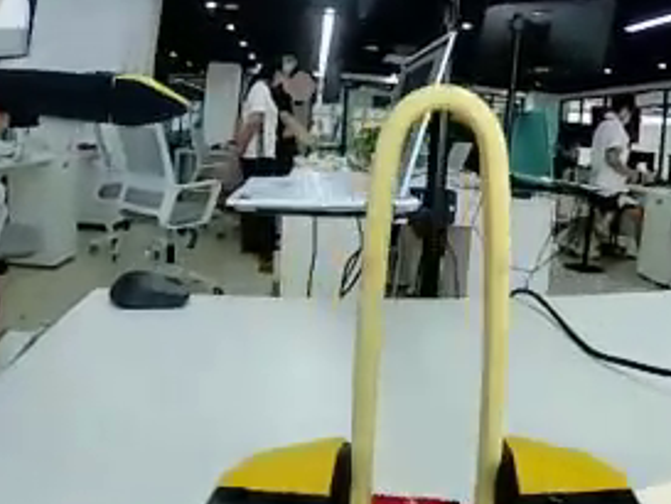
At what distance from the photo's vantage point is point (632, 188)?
3.654 metres

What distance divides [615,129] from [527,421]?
402.9 cm

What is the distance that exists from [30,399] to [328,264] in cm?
171.8

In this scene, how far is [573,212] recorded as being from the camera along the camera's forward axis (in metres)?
4.436

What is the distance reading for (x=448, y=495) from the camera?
0.280 meters

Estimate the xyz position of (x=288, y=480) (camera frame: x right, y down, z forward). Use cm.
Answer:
(-1.0, 4.2, 9.0)

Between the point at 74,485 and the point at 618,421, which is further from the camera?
the point at 618,421

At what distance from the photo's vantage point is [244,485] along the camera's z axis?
0.088 m

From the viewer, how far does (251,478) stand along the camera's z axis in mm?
90

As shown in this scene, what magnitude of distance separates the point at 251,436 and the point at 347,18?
5.481m

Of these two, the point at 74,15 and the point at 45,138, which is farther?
the point at 74,15

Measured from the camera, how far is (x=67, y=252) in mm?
3276

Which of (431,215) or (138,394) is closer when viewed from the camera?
(138,394)

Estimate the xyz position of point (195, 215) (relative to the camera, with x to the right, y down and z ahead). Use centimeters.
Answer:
(-77.5, -19.1, 277.1)

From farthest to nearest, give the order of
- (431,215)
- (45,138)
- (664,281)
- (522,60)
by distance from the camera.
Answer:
(45,138) > (664,281) > (522,60) > (431,215)

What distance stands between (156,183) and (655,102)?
5139mm

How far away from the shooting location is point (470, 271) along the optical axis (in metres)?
2.094

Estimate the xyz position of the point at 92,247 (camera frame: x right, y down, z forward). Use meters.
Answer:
(-1.922, -0.004, 3.746)

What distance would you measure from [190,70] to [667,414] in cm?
603.1

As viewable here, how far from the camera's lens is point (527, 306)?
25.52 inches

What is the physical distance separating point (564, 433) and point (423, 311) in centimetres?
29.9

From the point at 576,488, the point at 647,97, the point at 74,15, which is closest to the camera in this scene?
the point at 576,488

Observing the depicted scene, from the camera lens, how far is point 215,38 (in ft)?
18.095
